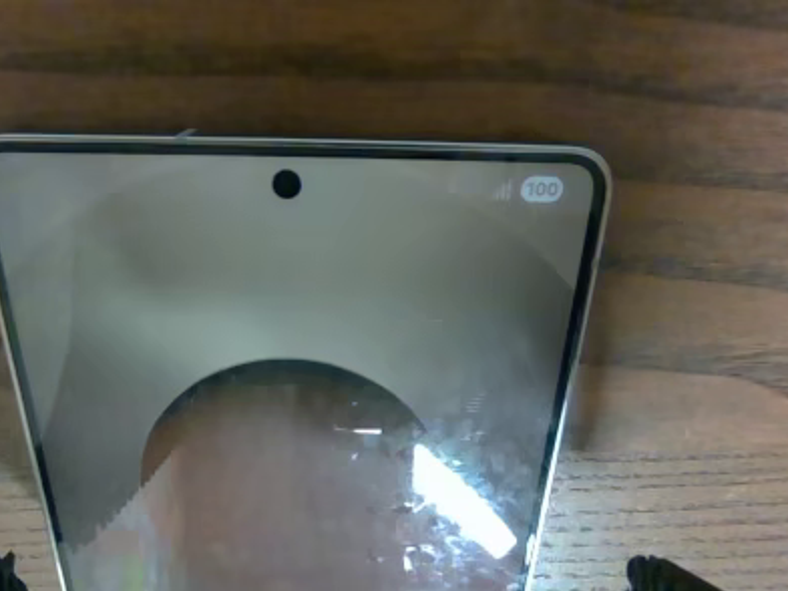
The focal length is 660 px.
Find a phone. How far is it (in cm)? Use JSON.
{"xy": [294, 304], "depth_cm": 9.2}
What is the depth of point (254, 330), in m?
0.093
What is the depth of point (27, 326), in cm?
9.3
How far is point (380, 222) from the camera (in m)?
0.087
